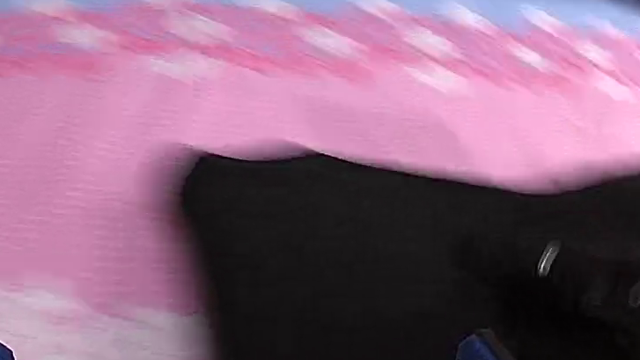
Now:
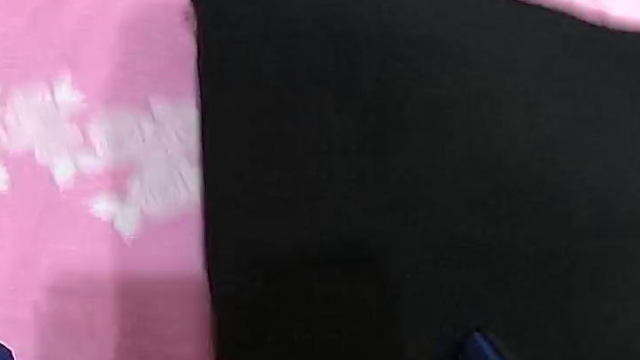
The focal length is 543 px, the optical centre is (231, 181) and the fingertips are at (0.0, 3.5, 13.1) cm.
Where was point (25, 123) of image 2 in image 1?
[20, 324]
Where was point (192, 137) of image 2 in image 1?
[182, 342]
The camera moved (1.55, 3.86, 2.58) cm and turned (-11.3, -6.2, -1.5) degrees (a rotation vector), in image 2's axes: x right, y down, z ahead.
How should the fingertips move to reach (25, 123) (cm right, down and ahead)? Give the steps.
In image 1: (20, 324)
Lens distortion: too large to triangulate
Depth by eye: about 21.2 cm
Right of the camera: about -8.5 cm
Down from the camera: about -2.4 cm
From the fingertips = (right, down, depth) - fingertips = (-8.5, -2.4, 21.2) - (0.0, 3.5, 13.1) = (-8.5, -5.9, 8.1) cm
Would closing now pinch that exact spot? no
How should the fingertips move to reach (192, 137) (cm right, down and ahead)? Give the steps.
In image 1: (182, 342)
Lens distortion: small
With the camera's turn undone = (182, 342) rotated by (11.3, 6.2, 1.5) degrees = (239, 230)
Parallax in y = 230 - 137 = 93 px
Pixels from centre = 230 - 181 = 49 px
Depth = (focal length * move down - pixels from centre * move ahead) / parallax = (543 * 3.86 - 49 * 2.58) / 93 = (2095.98 - 126.42) / 93 = 1969.56 / 93 = 21.2 cm
Right of the camera = (x - centre x) * depth / focal length = (192 - 231) * 21.2 / 543 = -1.5 cm
Down from the camera = (y - centre y) * depth / focal length = (137 - 181) * 21.2 / 543 = -1.7 cm
From the fingertips = (right, down, depth) - fingertips = (-1.5, -1.7, 21.2) - (0.0, 3.5, 13.1) = (-1.5, -5.2, 8.1) cm
Would closing now pinch that exact spot? no
